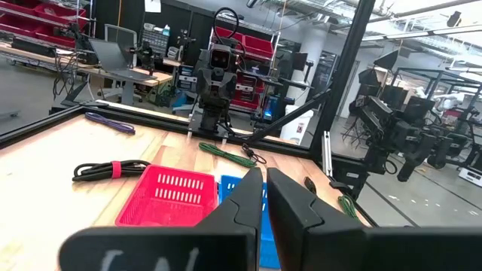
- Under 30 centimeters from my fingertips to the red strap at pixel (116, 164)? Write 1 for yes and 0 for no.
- 0
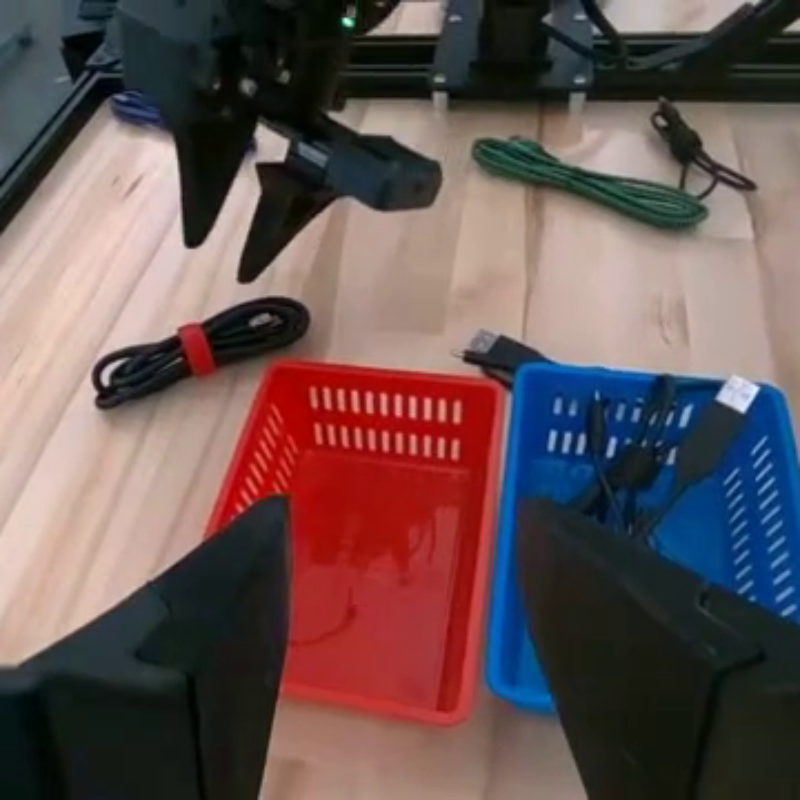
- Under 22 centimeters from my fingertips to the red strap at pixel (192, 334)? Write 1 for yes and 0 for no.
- 0
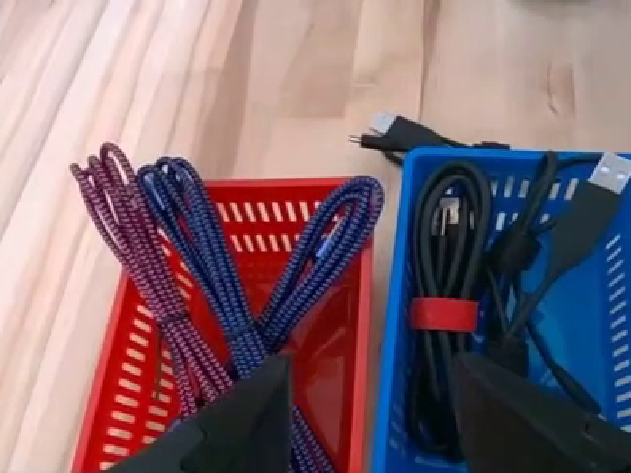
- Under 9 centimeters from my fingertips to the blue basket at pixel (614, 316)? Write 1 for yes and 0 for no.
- 0
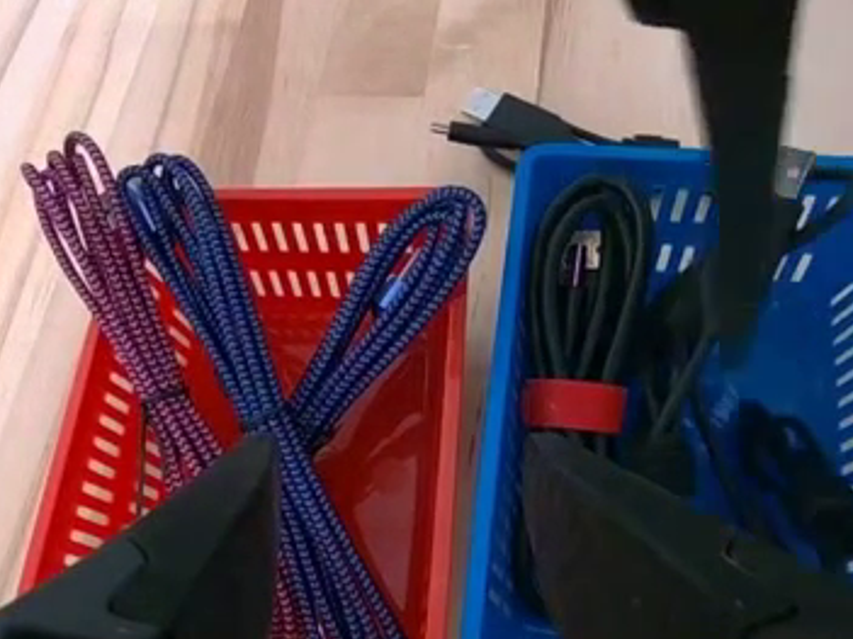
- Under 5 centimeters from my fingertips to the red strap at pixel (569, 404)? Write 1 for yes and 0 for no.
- 0
